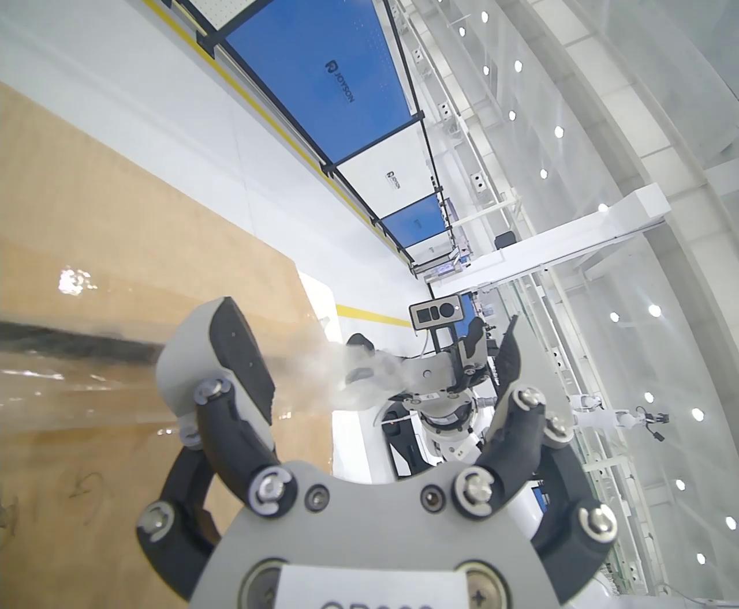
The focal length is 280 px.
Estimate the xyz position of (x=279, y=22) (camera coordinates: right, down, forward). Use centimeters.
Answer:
(-59.4, -174.0, 157.8)

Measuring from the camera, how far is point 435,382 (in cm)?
27.4

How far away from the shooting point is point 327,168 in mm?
2777

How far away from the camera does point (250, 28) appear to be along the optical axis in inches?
61.65

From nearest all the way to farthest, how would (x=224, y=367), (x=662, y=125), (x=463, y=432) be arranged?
1. (x=224, y=367)
2. (x=463, y=432)
3. (x=662, y=125)

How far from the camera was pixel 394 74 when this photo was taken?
6.839 ft

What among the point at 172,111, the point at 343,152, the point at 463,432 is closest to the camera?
the point at 463,432

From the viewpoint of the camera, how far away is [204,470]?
78 millimetres

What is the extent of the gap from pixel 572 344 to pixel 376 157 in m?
5.750

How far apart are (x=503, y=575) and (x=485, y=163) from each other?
296.22 inches

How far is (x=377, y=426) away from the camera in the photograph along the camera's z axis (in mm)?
2026

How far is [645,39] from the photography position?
3.232 m

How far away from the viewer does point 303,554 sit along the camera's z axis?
0.166 ft

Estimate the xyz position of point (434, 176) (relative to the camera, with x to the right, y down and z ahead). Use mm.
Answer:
(729, -1575, 3341)

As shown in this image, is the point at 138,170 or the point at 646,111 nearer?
the point at 138,170

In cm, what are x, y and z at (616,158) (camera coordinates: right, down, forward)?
(394.4, -240.3, 421.6)

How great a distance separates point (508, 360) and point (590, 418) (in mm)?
2088

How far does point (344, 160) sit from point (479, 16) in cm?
553.9

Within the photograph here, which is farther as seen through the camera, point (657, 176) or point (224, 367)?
point (657, 176)

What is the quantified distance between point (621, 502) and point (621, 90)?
7.589 m

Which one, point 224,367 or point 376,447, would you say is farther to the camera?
point 376,447

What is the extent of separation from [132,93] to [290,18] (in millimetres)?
1148

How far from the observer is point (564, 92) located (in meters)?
4.515
